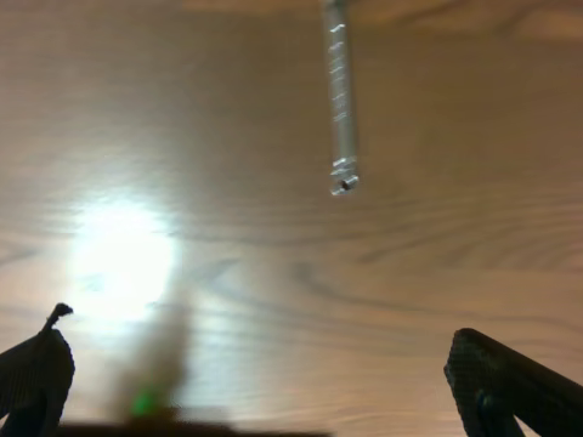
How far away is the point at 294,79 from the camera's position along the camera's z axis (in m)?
0.27

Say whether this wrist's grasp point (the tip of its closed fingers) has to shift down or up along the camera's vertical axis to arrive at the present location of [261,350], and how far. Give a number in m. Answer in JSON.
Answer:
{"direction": "down", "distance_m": 0.085}

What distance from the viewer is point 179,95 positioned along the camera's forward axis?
26.4cm

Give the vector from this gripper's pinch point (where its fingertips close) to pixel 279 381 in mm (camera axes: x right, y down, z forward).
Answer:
(-3, 120, 279)

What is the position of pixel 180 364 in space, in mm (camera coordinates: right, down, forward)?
(-102, 134, 353)

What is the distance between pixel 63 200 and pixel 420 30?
0.919 feet

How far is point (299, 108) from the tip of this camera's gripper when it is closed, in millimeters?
214

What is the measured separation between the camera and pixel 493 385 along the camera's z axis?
0.08m

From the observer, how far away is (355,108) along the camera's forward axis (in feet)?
0.92

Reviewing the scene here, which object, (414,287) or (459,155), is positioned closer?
(459,155)

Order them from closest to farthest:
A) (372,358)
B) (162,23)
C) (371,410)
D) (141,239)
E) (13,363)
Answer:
(13,363) < (162,23) < (141,239) < (372,358) < (371,410)

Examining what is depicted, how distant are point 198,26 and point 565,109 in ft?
0.87

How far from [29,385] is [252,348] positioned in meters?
0.29

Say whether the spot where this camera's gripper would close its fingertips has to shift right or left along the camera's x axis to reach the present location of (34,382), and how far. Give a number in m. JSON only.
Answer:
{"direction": "left", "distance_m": 0.045}

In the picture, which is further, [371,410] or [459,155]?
[371,410]

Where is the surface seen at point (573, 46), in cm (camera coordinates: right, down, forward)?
(19.1, -11.7, 28.3)

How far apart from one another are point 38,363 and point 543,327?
418mm

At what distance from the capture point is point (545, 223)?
1.101 feet

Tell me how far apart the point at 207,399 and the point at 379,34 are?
0.34 meters

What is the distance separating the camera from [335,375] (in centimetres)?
37.7

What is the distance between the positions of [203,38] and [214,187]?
0.337 feet

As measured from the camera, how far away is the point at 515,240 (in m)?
0.34

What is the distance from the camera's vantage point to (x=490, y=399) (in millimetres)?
82

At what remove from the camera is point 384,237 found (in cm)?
32.4

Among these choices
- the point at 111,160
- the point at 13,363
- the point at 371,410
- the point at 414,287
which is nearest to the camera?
the point at 13,363

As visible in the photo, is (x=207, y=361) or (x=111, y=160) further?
(x=207, y=361)

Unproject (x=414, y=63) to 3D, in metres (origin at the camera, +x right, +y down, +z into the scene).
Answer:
(0.083, -0.105, 0.275)
